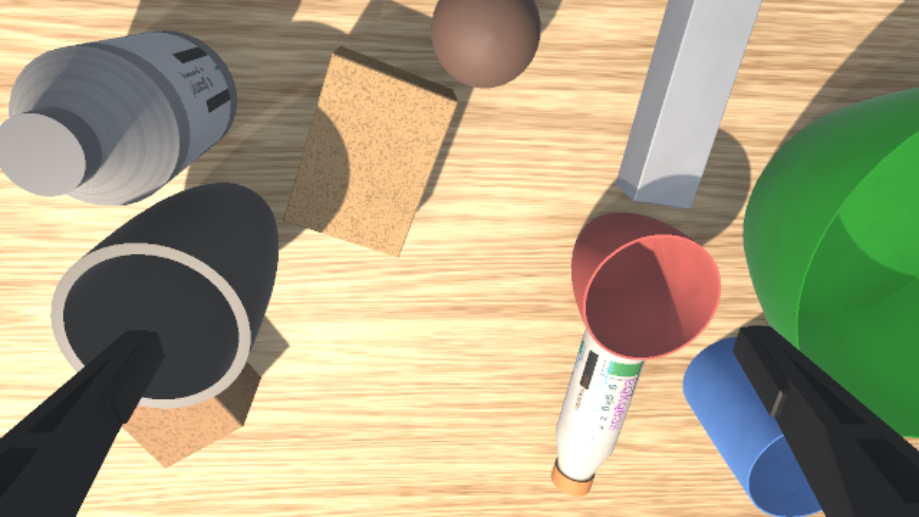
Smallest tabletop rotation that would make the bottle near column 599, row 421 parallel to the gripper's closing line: 80°
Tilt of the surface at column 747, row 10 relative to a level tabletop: 0°
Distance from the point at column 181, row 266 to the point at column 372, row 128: 15 cm
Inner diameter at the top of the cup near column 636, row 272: 7 cm
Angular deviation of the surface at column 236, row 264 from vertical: 0°
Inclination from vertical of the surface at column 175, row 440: 90°
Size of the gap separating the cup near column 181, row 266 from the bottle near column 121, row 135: 1 cm
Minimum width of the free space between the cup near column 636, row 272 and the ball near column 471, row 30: 10 cm
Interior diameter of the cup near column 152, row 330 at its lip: 7 cm
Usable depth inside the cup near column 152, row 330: 12 cm
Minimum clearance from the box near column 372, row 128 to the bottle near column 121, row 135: 4 cm
